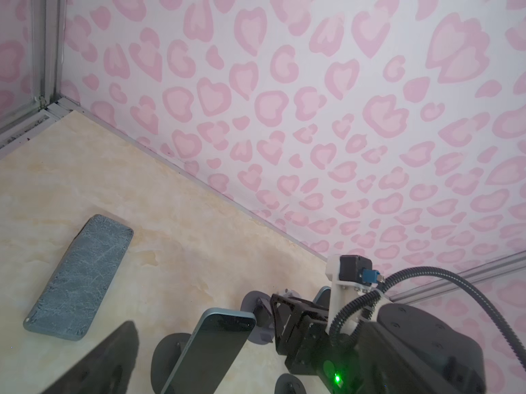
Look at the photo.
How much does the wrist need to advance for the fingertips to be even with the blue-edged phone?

The remaining forward travel before the fingers are even with the blue-edged phone is 10.9 centimeters.

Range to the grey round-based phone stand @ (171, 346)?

In camera coordinates, the grey round-based phone stand @ (171, 346) has a depth of 35.8 centimeters.

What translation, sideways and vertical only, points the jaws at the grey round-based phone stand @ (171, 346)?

In the wrist camera view, aligning the jaws with the grey round-based phone stand @ (171, 346) takes a move of 12.1 centimeters left and 26.1 centimeters down.

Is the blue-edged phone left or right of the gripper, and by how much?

The sideways correction needed to align the end effector with the blue-edged phone is 4.1 centimeters left.

